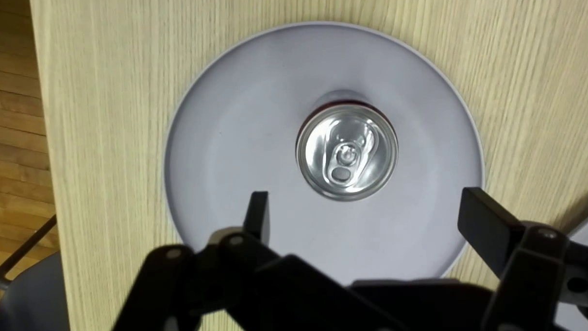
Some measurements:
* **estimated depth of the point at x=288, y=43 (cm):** 27.5
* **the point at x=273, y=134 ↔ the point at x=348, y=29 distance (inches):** 4.0
